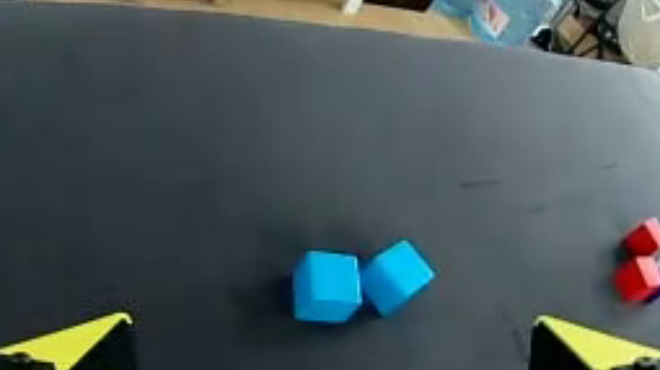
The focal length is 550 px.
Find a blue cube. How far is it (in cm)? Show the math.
Location: (324, 275)
Edge pixels: (293, 287), (361, 287)
Size in the image = 361 − 293 = 68 px
Physical size ≈ 3.7 cm
Distance from the camera = focal length × physical size / size in the image = 550 × 3.7 / 68 = 29.9 cm
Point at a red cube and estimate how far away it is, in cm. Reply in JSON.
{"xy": [643, 280], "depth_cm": 40.0}
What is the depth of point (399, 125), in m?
0.447
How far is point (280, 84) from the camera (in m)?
0.422
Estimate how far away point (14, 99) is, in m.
0.309
